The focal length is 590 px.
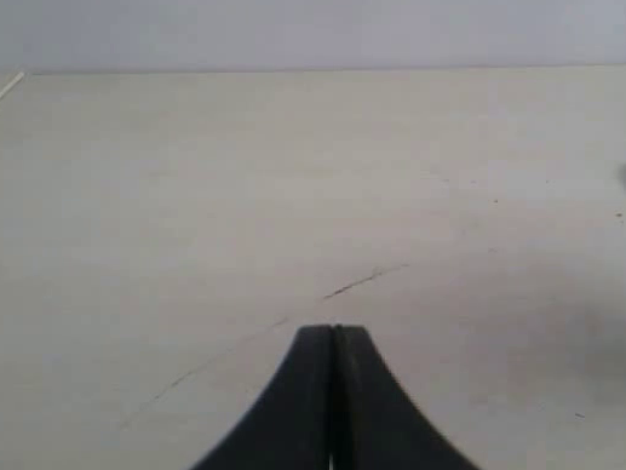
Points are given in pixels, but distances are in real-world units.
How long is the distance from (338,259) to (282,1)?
14.02 inches

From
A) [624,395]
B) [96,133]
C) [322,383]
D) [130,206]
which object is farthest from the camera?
[96,133]

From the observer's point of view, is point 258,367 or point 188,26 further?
point 188,26

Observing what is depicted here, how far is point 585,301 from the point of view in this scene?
0.364 meters

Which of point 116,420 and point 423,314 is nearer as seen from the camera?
point 116,420

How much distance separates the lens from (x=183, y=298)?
0.384m

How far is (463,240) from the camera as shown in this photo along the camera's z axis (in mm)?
416

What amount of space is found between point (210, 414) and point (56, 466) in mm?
74

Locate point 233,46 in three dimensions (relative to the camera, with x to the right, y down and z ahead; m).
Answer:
(-0.090, -0.213, 0.670)

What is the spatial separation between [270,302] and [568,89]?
0.415 metres

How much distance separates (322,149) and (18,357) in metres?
0.289

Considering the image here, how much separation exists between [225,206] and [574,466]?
11.55 inches

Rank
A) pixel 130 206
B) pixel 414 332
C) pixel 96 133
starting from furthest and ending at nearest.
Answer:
pixel 96 133 → pixel 130 206 → pixel 414 332

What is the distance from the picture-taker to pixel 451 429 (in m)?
0.300

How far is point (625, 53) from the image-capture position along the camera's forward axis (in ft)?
2.124

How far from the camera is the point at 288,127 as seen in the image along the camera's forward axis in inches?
22.17

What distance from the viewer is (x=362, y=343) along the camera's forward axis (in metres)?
0.108

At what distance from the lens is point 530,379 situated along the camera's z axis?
0.321 m

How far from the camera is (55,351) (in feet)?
1.162

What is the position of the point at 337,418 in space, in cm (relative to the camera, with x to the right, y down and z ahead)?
(0.4, 3.1, 10.2)

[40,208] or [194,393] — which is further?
[40,208]

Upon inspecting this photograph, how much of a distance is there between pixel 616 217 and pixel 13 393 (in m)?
0.405

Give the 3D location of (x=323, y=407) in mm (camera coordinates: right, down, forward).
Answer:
(2, 25, 89)
